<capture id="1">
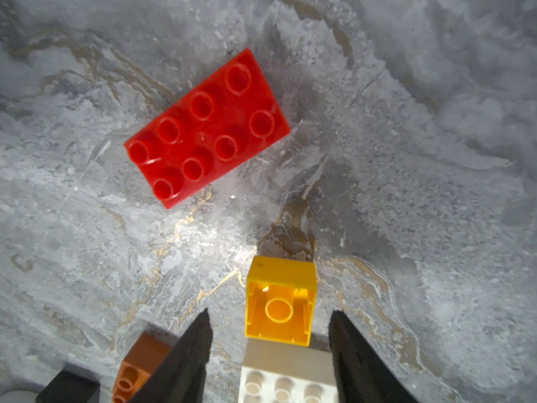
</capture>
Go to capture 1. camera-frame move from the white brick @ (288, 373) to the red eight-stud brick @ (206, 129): 3.4 centimeters left, 11.4 centimeters up and 3.6 centimeters back
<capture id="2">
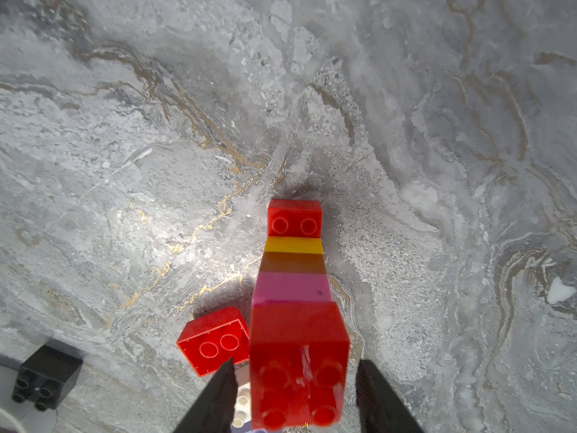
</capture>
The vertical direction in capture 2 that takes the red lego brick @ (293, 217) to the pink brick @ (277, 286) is down.
